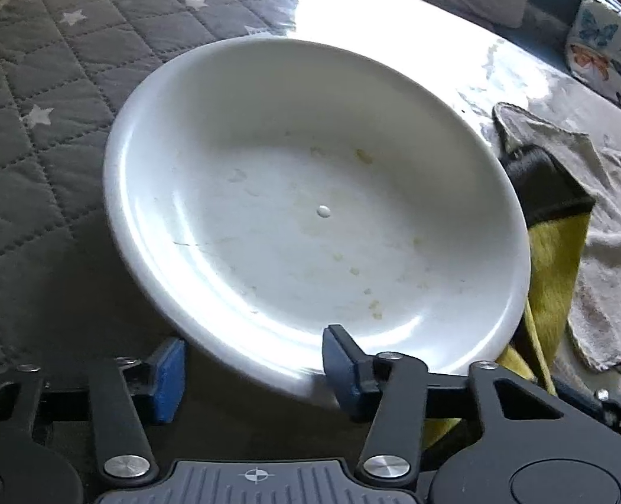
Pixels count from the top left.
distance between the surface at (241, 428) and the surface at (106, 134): 6.9 in
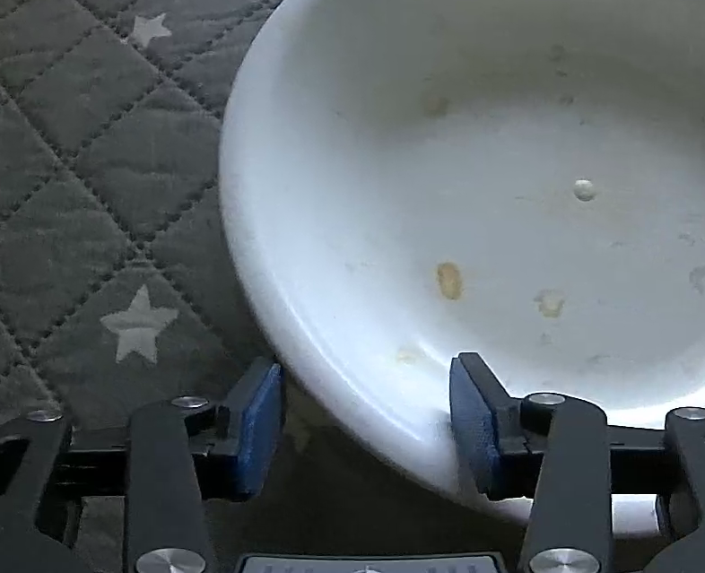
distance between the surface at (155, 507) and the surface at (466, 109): 7.2 in
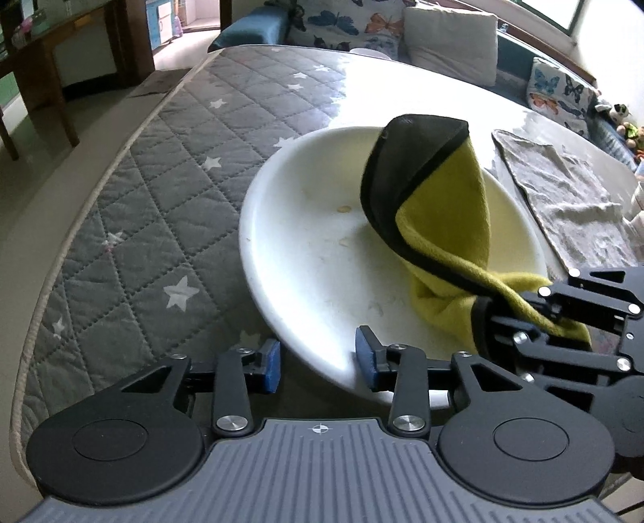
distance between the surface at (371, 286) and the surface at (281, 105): 9.9 in
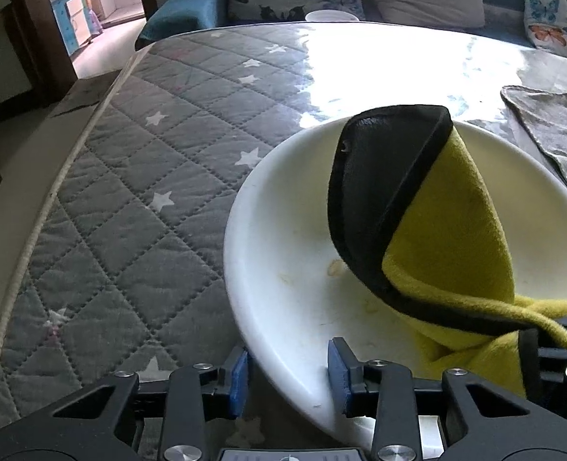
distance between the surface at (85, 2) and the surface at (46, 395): 134.0 in
